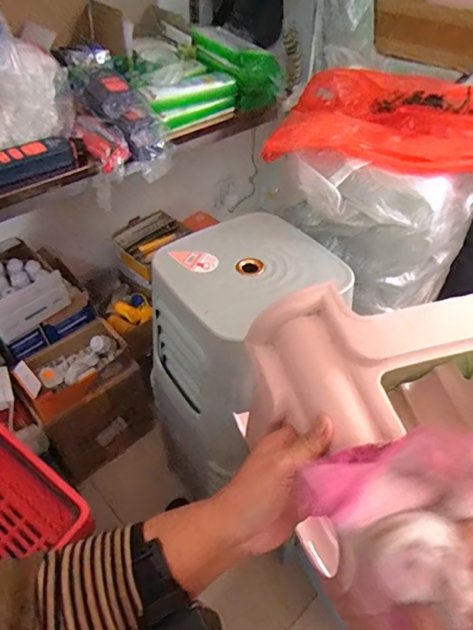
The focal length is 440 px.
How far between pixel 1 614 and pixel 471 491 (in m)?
0.336

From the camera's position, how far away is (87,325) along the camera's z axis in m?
1.003

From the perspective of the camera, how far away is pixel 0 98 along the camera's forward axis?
0.637 metres

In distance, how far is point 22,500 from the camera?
29.72 inches

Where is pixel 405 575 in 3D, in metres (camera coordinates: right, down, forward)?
(0.099, 0.154, 0.263)

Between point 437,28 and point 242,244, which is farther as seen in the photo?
point 437,28

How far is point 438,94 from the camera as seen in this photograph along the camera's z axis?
2.492 feet

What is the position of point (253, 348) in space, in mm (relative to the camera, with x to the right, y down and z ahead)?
(16, 32, 431)

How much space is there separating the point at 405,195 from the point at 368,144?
115 millimetres

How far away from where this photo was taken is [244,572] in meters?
0.916

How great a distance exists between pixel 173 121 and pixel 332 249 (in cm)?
37.9

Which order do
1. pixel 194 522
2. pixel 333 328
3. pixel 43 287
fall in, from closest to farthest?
pixel 194 522, pixel 333 328, pixel 43 287

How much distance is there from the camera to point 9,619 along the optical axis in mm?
312

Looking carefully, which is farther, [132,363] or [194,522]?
[132,363]

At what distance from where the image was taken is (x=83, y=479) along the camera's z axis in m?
1.085

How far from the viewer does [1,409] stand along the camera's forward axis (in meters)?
0.826

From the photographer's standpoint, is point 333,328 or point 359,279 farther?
point 359,279

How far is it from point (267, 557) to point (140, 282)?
725 millimetres

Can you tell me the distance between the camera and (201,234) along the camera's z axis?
2.402 feet

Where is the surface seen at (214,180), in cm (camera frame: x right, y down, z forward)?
(-6.8, -40.5, 132.1)

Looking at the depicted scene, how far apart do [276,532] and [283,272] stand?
0.400 meters

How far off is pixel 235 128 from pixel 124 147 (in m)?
0.306

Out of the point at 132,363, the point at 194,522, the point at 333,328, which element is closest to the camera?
the point at 194,522
